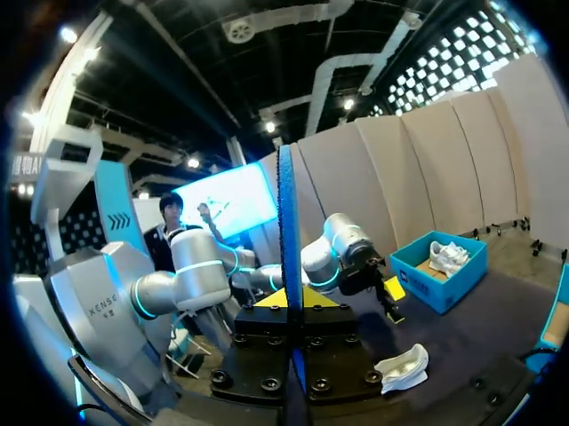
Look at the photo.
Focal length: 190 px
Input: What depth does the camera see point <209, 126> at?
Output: 4241 millimeters
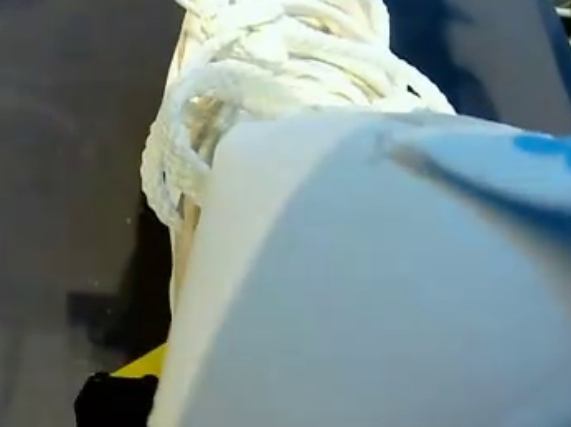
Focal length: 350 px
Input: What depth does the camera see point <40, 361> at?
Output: 134 millimeters
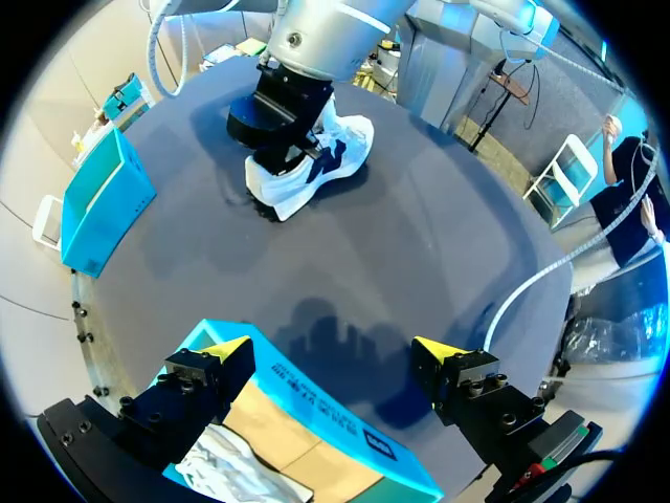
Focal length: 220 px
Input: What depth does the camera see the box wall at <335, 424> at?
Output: 199 millimeters
